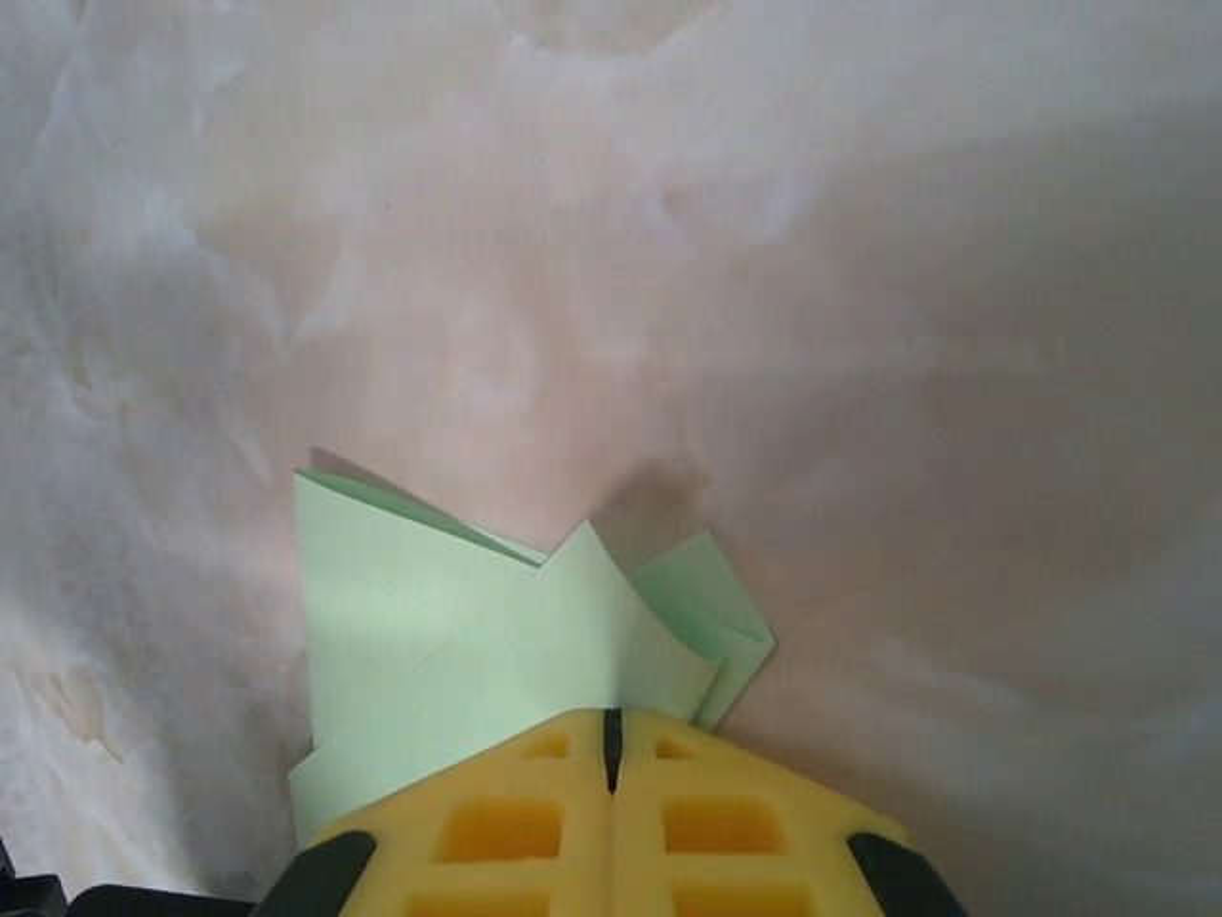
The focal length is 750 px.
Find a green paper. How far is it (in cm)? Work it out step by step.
Location: (694, 591)
Edge pixels: (667, 555), (740, 691)
Size in pixels = √((740 - 667)² + (691 - 555)²) = 154 px
Real size ≈ 1.7 cm
Distance = focal length × real size / size in pixels = 750 × 1.7 / 154 = 8.3 cm
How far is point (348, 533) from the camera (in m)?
0.121
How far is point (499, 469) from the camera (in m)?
0.098
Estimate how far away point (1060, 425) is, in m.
0.060
